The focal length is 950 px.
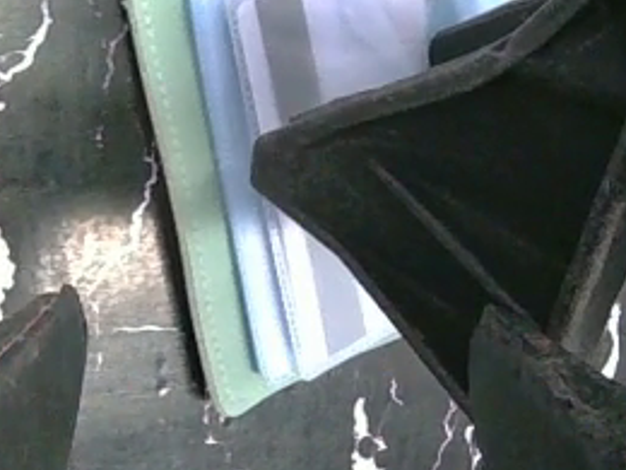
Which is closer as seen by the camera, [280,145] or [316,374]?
[280,145]

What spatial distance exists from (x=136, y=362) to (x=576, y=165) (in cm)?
11.5

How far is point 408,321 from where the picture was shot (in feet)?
0.557

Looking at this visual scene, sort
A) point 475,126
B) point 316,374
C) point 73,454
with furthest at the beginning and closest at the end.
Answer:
point 316,374 > point 73,454 > point 475,126

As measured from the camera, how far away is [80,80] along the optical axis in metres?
0.194

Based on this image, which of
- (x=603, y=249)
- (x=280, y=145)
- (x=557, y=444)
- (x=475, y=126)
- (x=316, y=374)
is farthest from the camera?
(x=316, y=374)

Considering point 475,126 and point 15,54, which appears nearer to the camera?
point 475,126

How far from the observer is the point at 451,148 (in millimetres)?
154

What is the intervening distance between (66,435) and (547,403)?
7.2 cm

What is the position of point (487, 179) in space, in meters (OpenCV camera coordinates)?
(0.028, -0.009, 0.152)

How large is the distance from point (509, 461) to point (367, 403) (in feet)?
0.432

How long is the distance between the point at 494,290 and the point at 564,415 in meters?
0.058

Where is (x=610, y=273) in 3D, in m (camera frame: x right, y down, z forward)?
(0.041, 0.005, 0.131)

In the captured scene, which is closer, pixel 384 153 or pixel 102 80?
pixel 384 153

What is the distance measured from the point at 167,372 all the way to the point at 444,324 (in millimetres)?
79

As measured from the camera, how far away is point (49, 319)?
13.0cm

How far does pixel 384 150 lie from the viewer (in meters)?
0.165

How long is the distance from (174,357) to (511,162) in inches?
4.07

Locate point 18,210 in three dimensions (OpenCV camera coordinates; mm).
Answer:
(-61, -5, 192)

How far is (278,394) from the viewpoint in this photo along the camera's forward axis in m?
0.237

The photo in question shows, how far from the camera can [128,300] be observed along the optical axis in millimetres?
210

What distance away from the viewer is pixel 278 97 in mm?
208

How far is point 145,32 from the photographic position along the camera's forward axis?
19.8 cm
